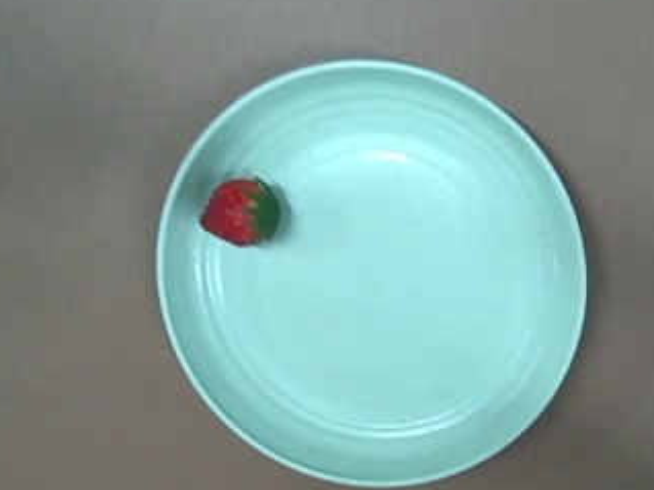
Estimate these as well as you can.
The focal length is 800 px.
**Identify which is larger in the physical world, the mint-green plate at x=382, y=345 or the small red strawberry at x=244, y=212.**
mint-green plate

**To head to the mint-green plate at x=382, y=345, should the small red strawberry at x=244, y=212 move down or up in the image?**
down

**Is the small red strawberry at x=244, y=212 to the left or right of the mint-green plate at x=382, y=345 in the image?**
left

